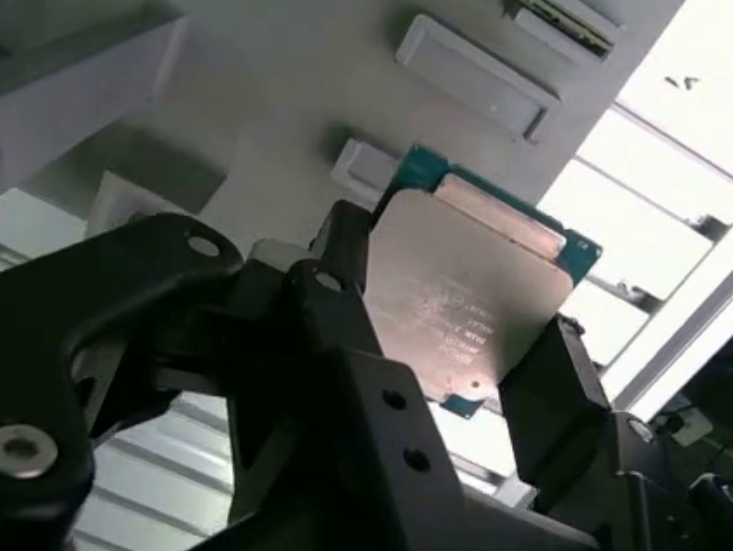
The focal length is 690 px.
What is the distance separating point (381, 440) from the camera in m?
0.076

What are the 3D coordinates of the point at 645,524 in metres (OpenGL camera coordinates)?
(0.036, -0.032, -0.085)

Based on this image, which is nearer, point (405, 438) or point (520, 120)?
point (405, 438)

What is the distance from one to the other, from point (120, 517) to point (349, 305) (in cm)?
32.9

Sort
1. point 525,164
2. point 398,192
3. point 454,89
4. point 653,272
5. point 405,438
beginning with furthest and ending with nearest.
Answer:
point 653,272 > point 525,164 > point 454,89 > point 398,192 > point 405,438

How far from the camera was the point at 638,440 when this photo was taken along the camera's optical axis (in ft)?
0.366

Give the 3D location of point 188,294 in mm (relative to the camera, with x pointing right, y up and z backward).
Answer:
(-25, -3, -98)

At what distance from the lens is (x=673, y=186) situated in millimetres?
263

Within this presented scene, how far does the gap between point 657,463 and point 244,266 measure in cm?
7.5

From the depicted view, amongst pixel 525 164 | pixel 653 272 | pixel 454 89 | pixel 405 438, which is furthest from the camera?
pixel 653 272

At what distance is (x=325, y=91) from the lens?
0.827 ft

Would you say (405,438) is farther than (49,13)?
No

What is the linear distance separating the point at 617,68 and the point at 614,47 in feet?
0.094

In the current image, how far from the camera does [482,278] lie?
139 millimetres

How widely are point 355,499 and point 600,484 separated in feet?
0.163

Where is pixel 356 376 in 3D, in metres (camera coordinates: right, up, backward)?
(-0.001, -0.013, -0.085)

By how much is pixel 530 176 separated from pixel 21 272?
0.206m

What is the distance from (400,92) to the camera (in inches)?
9.79

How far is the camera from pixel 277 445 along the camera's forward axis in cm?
9.4

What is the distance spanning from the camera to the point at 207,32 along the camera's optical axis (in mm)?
247

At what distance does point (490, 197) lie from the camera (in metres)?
0.135

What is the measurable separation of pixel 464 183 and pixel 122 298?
7.1cm

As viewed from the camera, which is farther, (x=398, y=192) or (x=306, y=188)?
(x=306, y=188)
